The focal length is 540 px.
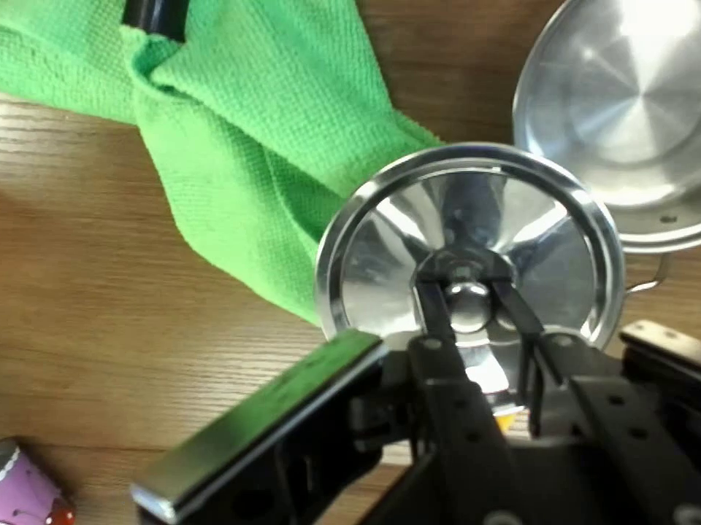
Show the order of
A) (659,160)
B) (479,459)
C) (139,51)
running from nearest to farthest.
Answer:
(479,459), (139,51), (659,160)

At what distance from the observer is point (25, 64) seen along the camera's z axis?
0.675 feet

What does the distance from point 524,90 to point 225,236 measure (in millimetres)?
125

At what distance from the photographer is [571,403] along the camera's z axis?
10.1 centimetres

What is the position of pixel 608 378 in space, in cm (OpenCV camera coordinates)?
(5.2, 2.3, 10.4)

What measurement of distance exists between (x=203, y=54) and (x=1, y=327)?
20.1 centimetres

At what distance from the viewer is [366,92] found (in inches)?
7.55

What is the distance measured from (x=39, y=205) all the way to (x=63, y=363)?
0.299 feet

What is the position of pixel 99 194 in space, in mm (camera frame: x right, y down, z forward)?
(-112, -31, 247)

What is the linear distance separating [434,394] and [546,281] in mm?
94

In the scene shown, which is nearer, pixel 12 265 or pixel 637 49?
pixel 637 49

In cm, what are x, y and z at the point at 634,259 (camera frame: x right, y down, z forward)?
(11.9, -0.1, 21.8)

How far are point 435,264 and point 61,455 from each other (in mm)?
275

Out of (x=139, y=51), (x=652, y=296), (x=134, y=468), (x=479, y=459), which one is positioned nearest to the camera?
(x=479, y=459)

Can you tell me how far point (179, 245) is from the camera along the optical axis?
252mm

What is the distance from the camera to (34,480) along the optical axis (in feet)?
1.01

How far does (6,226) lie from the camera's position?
0.862 ft

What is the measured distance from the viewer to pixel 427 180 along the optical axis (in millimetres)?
169

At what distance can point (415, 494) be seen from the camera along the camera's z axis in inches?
3.23

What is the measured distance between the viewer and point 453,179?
16.8 cm

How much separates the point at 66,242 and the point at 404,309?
0.17 m

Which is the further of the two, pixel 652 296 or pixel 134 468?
pixel 134 468

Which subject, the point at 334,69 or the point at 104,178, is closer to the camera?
the point at 334,69
